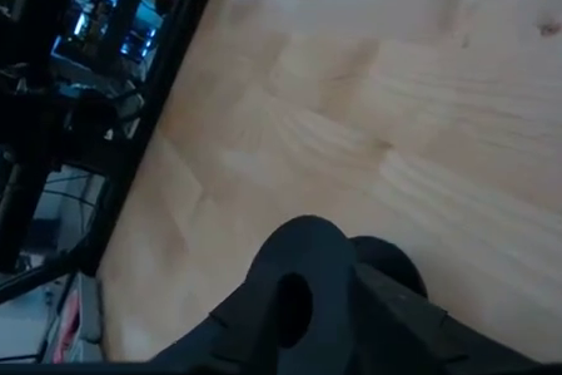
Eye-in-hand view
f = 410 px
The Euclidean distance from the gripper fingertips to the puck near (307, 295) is 0.007 metres.
